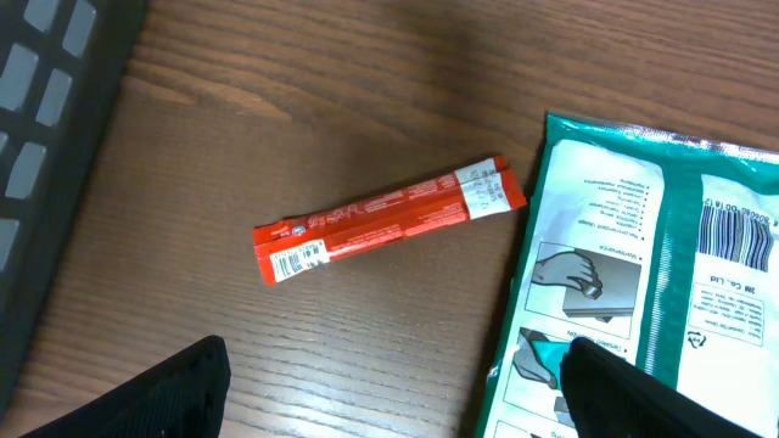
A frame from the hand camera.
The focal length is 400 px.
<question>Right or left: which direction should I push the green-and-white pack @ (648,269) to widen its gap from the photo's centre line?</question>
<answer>right</answer>
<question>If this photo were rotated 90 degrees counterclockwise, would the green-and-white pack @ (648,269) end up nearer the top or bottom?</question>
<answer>top</answer>
